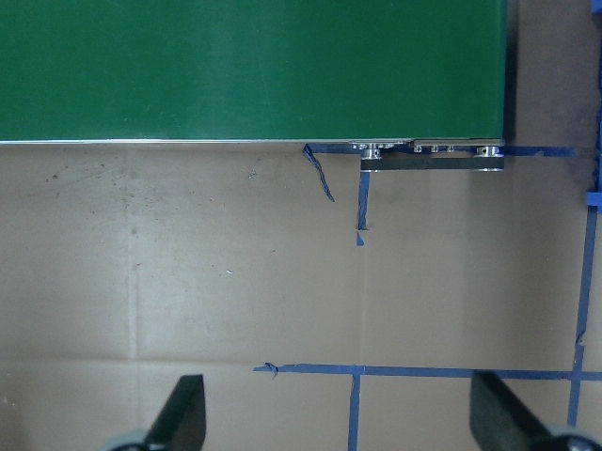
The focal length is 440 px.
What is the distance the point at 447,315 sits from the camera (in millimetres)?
469

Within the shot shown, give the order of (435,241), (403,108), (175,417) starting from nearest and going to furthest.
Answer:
(175,417)
(403,108)
(435,241)

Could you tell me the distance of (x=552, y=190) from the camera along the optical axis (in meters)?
0.451

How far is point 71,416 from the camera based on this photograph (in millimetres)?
495

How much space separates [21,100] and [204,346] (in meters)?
0.299

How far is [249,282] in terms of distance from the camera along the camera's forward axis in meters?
0.472

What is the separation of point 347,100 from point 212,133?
0.122 metres

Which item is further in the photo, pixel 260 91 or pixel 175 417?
pixel 260 91

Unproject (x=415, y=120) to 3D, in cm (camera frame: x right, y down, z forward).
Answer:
(9.8, -9.1, 38.0)

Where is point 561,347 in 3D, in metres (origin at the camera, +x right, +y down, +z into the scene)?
(0.277, 0.131, 0.468)

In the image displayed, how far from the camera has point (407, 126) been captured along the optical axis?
38.1 centimetres

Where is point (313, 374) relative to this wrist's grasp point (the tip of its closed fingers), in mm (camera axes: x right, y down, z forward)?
(0, 106, 320)

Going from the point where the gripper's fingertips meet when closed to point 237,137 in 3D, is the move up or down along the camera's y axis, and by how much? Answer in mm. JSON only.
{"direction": "up", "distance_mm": 135}

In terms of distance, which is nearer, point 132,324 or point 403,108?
point 403,108

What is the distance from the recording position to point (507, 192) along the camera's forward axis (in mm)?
453

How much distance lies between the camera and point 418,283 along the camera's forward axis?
466 millimetres

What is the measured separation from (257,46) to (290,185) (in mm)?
141

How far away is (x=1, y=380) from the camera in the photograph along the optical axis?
493 millimetres

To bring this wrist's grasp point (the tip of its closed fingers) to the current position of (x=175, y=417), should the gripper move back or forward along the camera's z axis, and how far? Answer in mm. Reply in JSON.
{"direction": "back", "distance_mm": 43}

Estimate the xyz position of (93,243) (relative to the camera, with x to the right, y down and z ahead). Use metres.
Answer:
(-0.226, 0.020, 0.473)

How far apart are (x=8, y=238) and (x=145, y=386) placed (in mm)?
221

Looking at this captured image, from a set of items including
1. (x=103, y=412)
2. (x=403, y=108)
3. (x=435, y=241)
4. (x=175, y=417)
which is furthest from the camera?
(x=103, y=412)

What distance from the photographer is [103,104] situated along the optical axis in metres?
0.388

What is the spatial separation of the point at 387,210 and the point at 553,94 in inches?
8.02

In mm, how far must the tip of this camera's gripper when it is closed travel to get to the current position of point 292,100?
279

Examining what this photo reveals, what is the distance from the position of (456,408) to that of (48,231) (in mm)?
485
